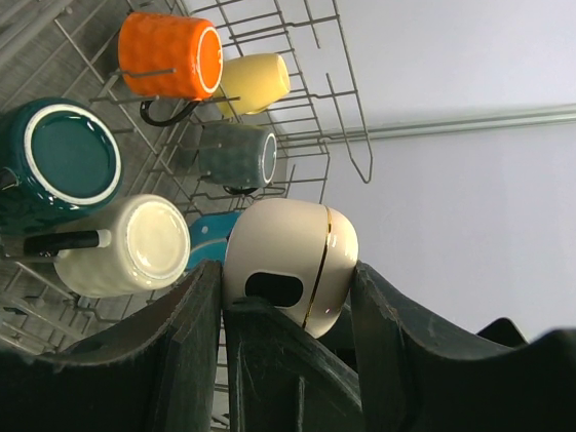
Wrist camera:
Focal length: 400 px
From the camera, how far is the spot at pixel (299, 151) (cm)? 106.2
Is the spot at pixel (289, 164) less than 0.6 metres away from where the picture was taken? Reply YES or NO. NO
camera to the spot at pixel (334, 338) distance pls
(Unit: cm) 19.7
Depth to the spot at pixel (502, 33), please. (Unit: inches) 26.7
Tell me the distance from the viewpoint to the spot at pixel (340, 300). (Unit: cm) 13.8
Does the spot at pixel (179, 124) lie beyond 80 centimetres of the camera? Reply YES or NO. NO
